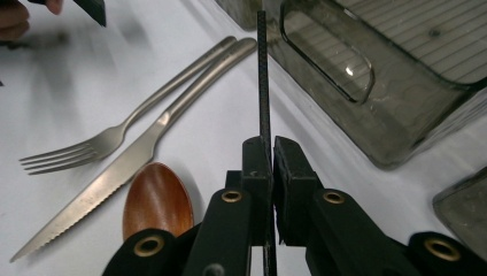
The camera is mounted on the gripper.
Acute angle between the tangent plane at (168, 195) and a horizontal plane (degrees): 21
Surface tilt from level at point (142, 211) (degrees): 12
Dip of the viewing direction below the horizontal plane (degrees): 57
